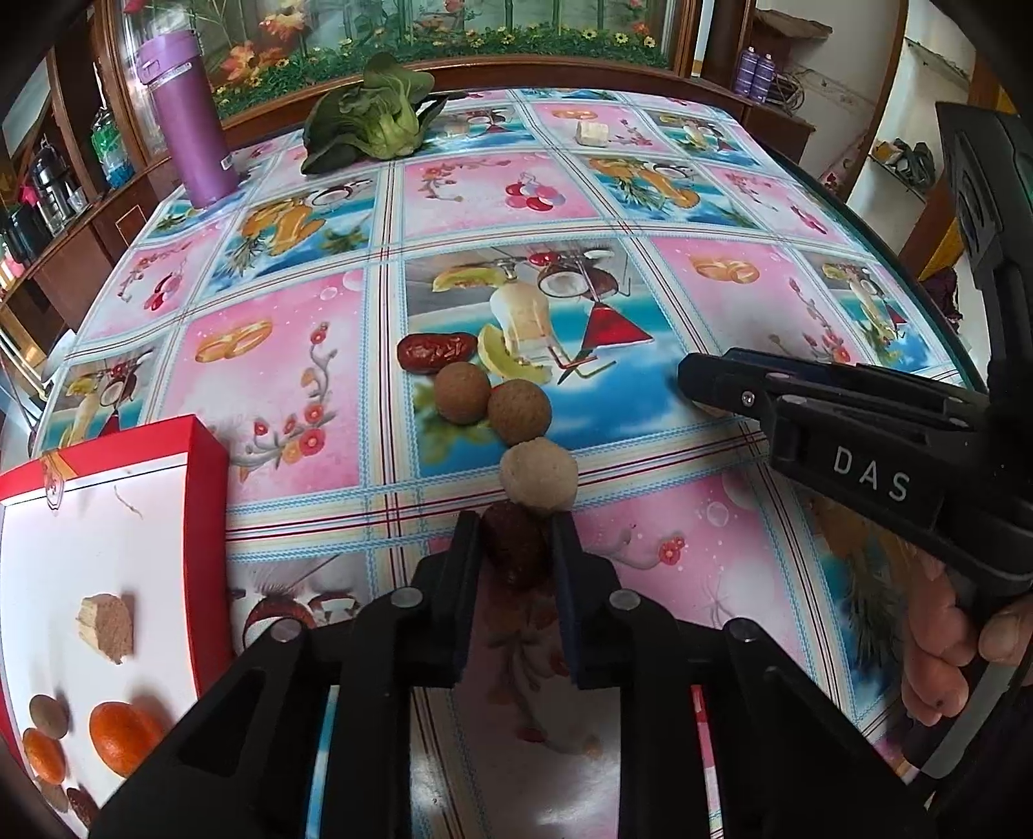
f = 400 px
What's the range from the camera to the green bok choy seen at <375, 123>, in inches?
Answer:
9.6in.
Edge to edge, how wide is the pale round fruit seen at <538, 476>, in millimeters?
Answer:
25mm.
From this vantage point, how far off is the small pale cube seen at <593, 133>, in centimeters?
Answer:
29.1cm.
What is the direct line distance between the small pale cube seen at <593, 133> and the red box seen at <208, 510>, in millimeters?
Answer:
399mm.
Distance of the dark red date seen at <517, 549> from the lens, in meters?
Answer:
0.113m.
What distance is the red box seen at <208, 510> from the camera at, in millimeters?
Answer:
113mm.
